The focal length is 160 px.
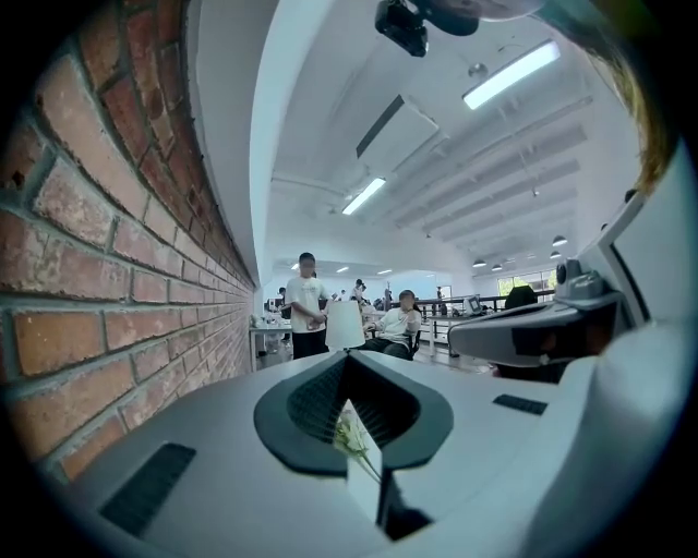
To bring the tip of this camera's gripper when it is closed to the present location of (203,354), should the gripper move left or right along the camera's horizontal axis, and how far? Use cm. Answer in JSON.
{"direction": "left", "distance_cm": 45.6}

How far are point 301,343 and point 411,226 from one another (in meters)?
4.197

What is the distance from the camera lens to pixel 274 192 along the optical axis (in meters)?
2.466

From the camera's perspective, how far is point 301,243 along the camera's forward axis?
3.377 meters

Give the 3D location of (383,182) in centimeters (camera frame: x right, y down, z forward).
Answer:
(51.1, -135.8, 216.6)

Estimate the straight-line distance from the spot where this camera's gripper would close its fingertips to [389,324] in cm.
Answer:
212.8

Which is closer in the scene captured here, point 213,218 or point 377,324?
point 213,218

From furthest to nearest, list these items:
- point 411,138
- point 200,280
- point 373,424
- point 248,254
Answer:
point 411,138 > point 248,254 > point 200,280 > point 373,424

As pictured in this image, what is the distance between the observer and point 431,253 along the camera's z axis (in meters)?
4.793

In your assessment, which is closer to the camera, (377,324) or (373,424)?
(373,424)

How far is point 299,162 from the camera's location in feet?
6.741

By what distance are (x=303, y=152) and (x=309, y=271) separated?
65.20 inches

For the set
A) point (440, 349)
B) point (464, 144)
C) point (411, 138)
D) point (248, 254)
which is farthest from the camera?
point (440, 349)

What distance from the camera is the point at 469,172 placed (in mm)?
2520

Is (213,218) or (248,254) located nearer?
(213,218)

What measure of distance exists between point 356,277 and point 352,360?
442.1 cm

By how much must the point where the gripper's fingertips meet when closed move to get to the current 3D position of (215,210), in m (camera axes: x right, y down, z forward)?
(-0.473, -0.282, 0.352)

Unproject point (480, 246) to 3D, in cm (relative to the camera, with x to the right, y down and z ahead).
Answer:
(486.4, -107.4, 504.0)

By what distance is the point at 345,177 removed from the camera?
8.003ft

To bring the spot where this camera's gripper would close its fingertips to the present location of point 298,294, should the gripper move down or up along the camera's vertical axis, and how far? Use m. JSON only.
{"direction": "down", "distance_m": 0.135}

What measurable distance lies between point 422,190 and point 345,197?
181.0 centimetres

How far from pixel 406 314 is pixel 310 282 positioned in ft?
4.303

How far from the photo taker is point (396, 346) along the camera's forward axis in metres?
1.752

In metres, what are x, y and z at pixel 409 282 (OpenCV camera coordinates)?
(1.854, 0.206, 4.772)

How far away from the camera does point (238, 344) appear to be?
101.6cm

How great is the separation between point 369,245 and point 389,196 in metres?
1.275

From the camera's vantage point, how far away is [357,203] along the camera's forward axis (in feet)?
8.846
